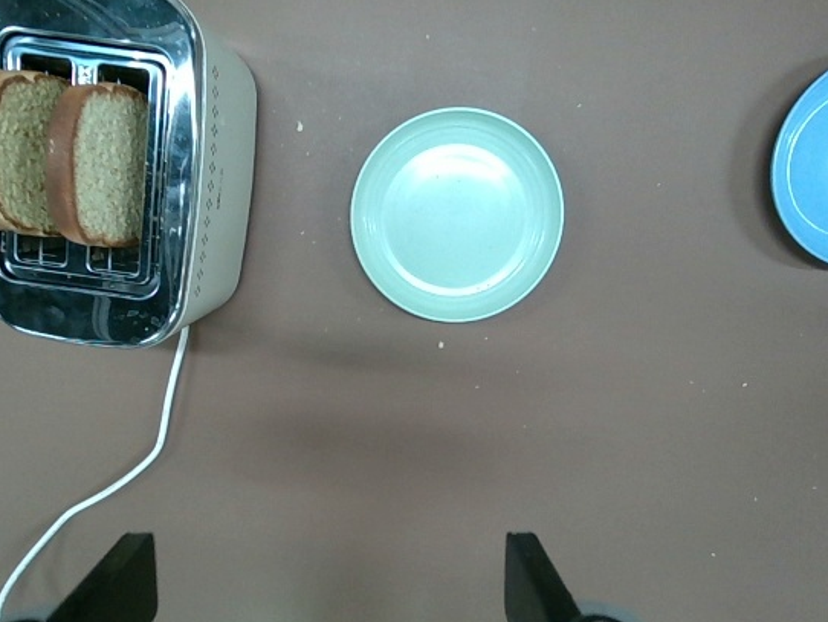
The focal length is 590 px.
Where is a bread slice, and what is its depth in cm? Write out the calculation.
Position in the image: (98, 124)
Edge pixels: (91, 245), (100, 84)
Size in pixels = √((100 - 91)² + (245 - 84)²) = 161 px
Actual size ≈ 10.1 cm
Distance from the camera = focal length × actual size / size in pixels = 590 × 10.1 / 161 = 37.0 cm
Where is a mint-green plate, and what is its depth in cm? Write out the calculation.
Position in the image: (459, 214)
Edge pixels: (456, 109), (456, 321)
Size in pixels = 321 - 109 = 212 px
Actual size ≈ 19.8 cm
Distance from the camera = focal length × actual size / size in pixels = 590 × 19.8 / 212 = 55.1 cm
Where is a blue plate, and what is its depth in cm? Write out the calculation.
Position in the image: (815, 145)
Edge pixels: (812, 84), (812, 252)
Size in pixels = 252 - 84 = 168 px
Actual size ≈ 15.3 cm
Distance from the camera = focal length × actual size / size in pixels = 590 × 15.3 / 168 = 53.7 cm
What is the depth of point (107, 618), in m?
0.123
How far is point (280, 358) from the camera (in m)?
0.610
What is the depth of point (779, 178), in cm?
54.8
